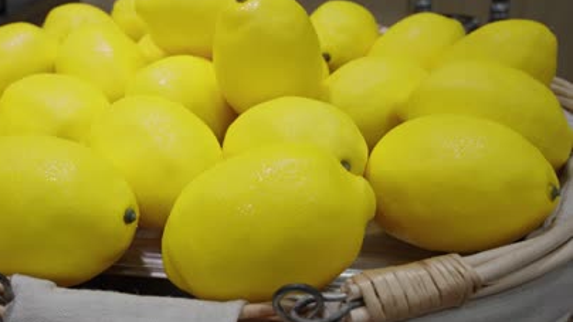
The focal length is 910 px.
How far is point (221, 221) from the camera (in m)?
0.36
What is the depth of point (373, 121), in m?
0.48
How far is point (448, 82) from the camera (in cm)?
45.5
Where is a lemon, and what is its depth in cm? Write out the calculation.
Pixel: (265, 224)
Edges: (163, 257), (372, 190)
Apparent span = √((372 − 163)² + (257 − 190)²) = 219 px
Actual span ≈ 8.8 cm
Depth = focal length × actual span ÷ apparent span = 910 × 8.8 ÷ 219 = 36.6 cm
